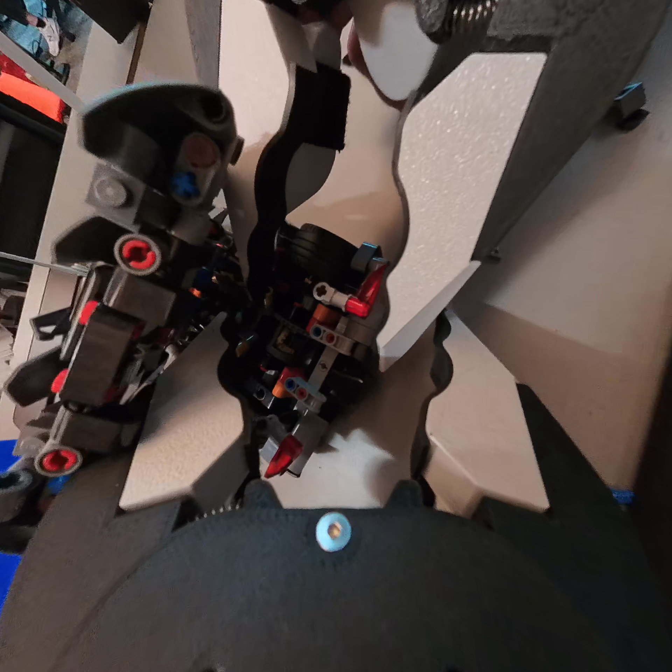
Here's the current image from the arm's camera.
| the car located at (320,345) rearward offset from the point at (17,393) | 6.1 cm |
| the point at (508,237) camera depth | 13.9 cm |
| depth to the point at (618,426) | 11.3 cm |
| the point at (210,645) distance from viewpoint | 3.8 cm |
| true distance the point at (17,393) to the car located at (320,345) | 10.0 cm |
